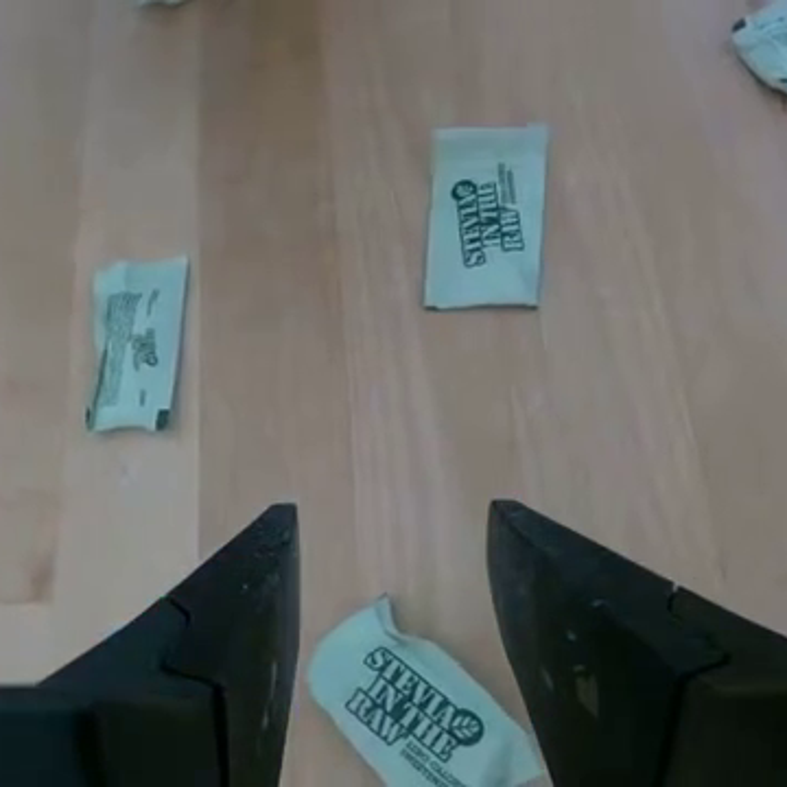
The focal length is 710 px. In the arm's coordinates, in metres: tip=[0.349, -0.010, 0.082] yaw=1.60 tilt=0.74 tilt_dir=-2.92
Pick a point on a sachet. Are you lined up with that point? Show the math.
Sachet: pixel (407, 705)
Going straight down, the gripper lands at: (418, 587)
Gap right in the image ≈ -0.004 m
Gap up in the image ≈ -0.029 m
Image right, in the arm's axes = (cos(yaw), sin(yaw)) = (cos(1.60), sin(1.60)) = (-0.029, 1.000)
Image up, in the arm's axes = (-sin(yaw), cos(yaw)) = (-1.000, -0.029)
Move = gap right × image right + gap up × image up = -0.004 × (-0.029, 1.000) + (-0.029) × (-1.000, -0.029) = (0.029, -0.003) m
Target = tip + move = (0.349, -0.010) + (0.029, -0.003) = (0.378, -0.013) m
Distance to move = √(0.029² + (-0.003)²) = 0.029 m
Lined up (within 0.02 m)? 0.029 ≥ 0.02, so no
